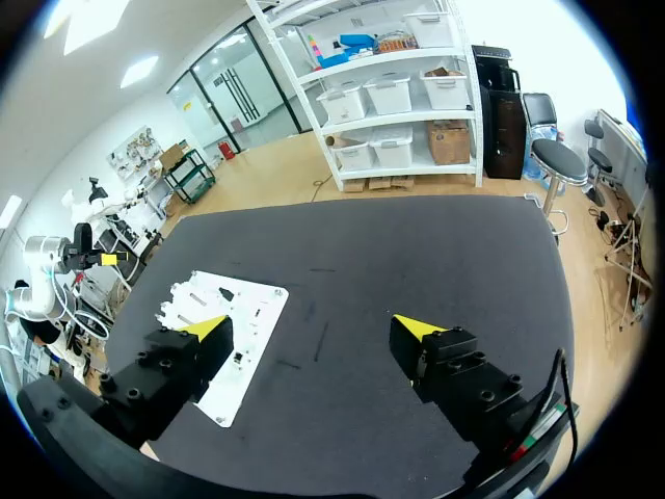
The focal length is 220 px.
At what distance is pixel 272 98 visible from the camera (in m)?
2.673

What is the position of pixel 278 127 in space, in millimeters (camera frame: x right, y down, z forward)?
(-642, -1792, 3036)

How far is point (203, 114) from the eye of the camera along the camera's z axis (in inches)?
118.48

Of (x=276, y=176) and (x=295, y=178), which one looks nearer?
(x=295, y=178)

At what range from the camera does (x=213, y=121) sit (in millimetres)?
3090

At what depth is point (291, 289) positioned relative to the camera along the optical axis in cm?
36.6

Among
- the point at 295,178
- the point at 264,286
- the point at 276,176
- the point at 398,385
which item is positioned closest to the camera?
the point at 398,385

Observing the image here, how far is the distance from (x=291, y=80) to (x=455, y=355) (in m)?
1.528

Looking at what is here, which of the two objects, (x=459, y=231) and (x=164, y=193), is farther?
(x=164, y=193)

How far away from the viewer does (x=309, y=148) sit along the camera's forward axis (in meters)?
2.483

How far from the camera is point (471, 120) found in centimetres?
96.2

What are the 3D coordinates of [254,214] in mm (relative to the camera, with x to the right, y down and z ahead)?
(-182, -78, 584)

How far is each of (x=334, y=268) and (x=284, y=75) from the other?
313.9 cm

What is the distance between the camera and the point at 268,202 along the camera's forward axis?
6.471 feet

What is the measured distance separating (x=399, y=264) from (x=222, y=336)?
0.281 metres

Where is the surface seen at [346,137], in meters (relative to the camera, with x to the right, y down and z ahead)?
(0.179, -0.725, 1.387)

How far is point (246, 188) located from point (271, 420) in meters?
2.460

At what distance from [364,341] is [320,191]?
1.606 m

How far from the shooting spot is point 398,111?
3.569 feet

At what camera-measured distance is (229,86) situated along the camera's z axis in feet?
8.426

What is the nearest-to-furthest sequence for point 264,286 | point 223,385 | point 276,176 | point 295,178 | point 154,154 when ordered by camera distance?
point 223,385 → point 264,286 → point 295,178 → point 276,176 → point 154,154

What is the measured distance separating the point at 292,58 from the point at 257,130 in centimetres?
169.0

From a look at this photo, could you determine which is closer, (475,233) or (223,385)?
(223,385)
